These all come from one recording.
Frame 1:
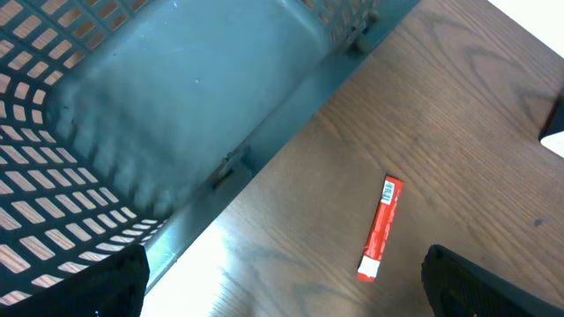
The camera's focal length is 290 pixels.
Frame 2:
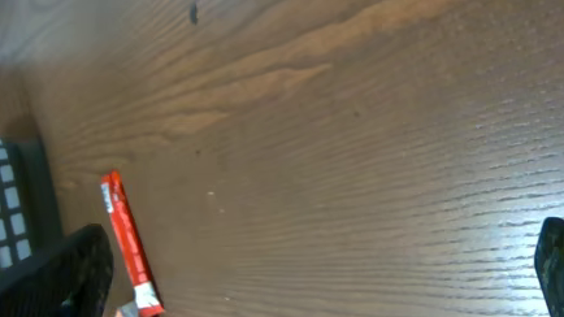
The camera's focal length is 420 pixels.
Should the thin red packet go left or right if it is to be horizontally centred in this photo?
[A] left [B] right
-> [B] right
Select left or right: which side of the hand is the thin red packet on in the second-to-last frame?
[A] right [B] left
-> [A] right
